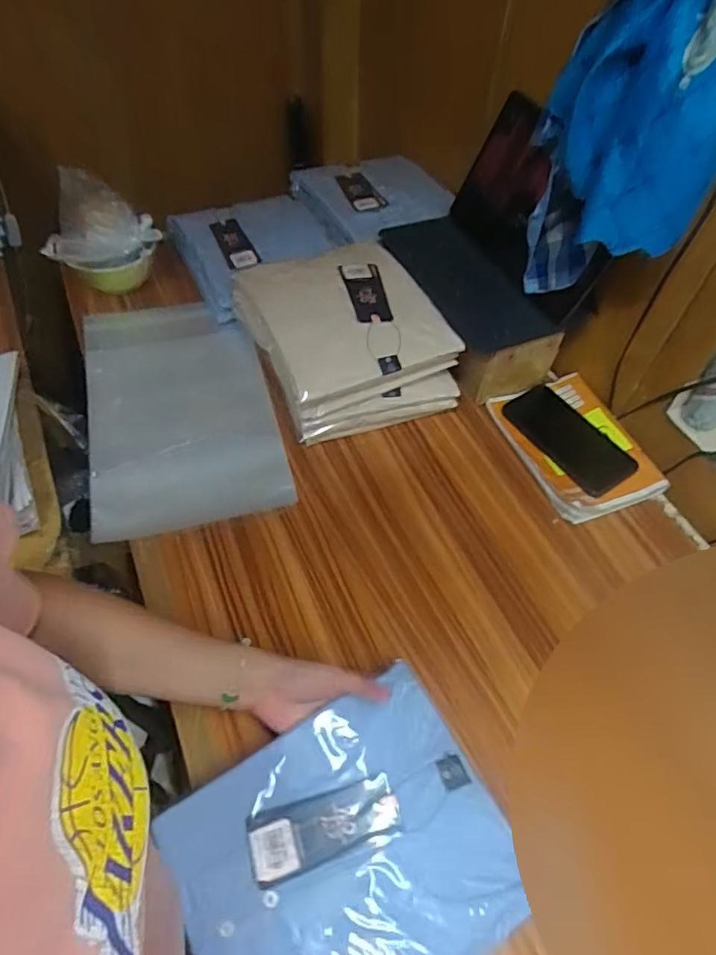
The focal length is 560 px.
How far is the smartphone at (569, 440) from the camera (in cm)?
72.3
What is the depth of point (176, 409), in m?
0.726
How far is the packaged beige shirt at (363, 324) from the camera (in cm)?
71.4
